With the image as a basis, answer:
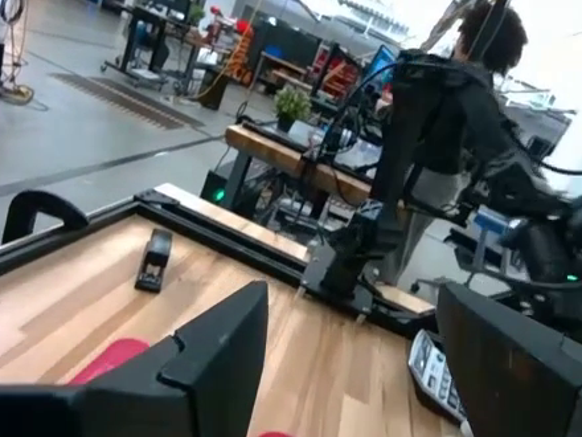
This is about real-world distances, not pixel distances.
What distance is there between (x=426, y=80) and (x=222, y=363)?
1.963 ft

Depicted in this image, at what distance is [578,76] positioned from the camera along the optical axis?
4.079 m

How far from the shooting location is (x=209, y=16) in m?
5.240

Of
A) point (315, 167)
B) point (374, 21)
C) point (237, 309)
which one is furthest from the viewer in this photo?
point (374, 21)

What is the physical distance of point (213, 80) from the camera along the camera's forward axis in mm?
5565

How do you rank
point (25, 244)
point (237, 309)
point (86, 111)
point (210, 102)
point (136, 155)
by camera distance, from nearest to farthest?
point (237, 309) → point (25, 244) → point (136, 155) → point (86, 111) → point (210, 102)

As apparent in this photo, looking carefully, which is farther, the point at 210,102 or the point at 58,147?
the point at 210,102

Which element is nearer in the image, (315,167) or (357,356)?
(357,356)

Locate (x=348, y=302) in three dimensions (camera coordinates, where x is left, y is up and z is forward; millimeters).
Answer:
(-95, -137, 694)

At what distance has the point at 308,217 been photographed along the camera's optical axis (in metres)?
2.812

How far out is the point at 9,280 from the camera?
1.623ft

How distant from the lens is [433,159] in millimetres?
623

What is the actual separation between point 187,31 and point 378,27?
89.54 inches

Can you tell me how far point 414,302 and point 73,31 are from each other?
668.1 centimetres

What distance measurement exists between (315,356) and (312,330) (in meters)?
0.058

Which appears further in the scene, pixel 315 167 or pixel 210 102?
pixel 210 102

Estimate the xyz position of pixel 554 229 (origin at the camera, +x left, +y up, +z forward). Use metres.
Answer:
(-0.320, -0.013, 0.496)

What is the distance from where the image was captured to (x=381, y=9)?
4.817m

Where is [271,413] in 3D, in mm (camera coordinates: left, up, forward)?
(20, -208, 452)

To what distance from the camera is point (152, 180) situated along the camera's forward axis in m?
3.272

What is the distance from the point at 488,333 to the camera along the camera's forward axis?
0.078 metres
